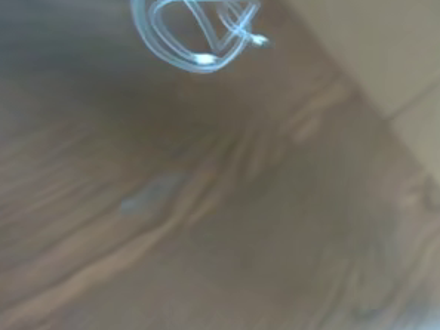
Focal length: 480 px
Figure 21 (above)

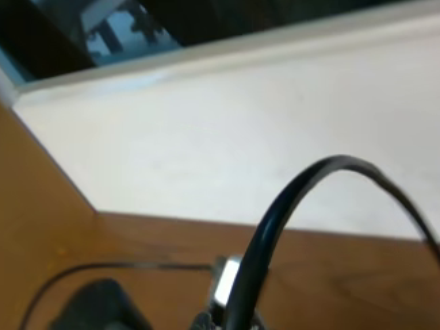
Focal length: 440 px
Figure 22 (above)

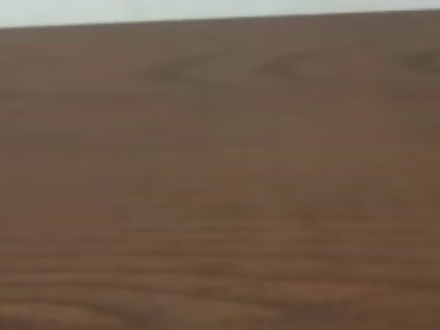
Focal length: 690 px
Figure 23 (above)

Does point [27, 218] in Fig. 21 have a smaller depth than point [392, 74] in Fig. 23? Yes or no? Yes.
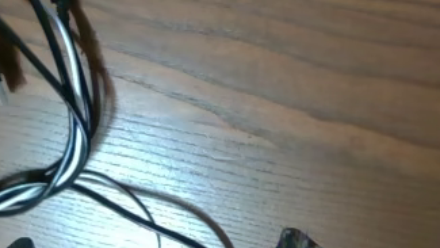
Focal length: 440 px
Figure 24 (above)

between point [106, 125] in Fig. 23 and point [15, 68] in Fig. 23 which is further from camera point [15, 68] in Fig. 23
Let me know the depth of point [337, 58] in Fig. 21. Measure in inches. 33.2
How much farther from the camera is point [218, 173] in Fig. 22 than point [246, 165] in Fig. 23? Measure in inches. 16.3
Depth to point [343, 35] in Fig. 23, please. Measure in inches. 22.6
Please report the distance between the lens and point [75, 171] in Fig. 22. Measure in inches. 43.6
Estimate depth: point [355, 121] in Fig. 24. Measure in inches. 9.3
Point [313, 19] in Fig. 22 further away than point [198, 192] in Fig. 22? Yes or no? No.
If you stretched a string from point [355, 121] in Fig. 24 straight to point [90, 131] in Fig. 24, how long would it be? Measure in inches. 5.5
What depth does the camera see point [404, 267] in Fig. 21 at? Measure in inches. 24.1
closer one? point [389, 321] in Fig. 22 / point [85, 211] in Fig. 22 point [389, 321] in Fig. 22
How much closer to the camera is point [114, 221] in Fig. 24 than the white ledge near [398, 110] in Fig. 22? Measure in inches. 12.2
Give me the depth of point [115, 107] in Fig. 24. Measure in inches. 9.5
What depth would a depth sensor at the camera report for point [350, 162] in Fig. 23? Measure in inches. 16.6
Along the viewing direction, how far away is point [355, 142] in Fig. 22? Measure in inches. 25.2
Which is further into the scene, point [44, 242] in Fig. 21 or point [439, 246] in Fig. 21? point [439, 246] in Fig. 21
